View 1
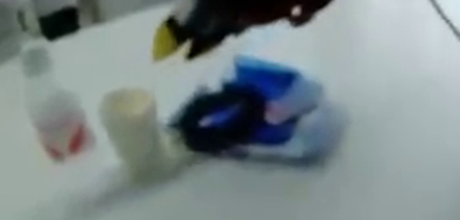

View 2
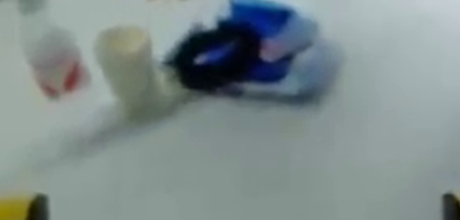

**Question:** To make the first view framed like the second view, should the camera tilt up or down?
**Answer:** down

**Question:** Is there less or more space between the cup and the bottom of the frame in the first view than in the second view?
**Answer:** less

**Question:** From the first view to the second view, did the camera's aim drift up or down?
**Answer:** down

